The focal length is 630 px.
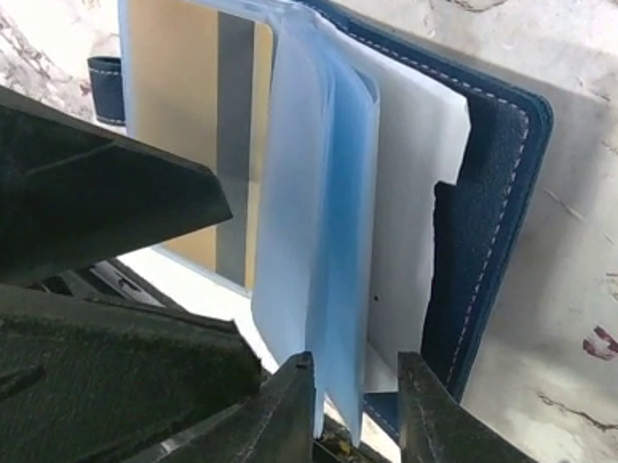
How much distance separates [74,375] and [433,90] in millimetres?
86

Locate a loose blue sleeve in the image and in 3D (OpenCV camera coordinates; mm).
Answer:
(318,216), at (3, -3, 152)

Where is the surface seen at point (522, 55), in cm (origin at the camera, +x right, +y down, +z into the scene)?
(4.7, -3.8, 13.5)

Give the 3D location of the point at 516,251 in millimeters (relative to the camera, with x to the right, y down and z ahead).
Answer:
(51, 5, 150)

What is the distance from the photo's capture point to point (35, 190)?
0.167 m

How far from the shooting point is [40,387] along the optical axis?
0.334 ft

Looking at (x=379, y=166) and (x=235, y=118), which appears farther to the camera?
(x=235, y=118)

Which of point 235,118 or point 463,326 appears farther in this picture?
point 235,118

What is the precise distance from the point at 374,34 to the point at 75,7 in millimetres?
143

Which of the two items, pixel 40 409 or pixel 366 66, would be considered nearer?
pixel 40 409

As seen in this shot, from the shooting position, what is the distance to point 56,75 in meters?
0.277

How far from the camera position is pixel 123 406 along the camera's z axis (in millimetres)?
107

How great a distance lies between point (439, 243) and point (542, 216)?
2.5 cm

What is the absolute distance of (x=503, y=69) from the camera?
139 mm

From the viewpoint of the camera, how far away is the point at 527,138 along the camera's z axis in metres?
0.126

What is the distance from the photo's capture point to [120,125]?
0.769 ft

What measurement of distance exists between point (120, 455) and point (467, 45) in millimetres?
112

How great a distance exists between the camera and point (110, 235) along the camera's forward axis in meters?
0.176
